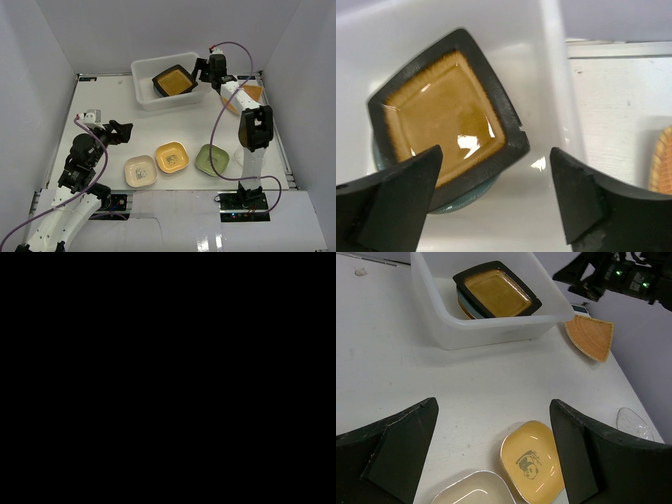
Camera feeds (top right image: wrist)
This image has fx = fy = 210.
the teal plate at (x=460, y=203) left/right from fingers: left: 4.9 cm
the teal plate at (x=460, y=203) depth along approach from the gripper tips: 0.8 cm
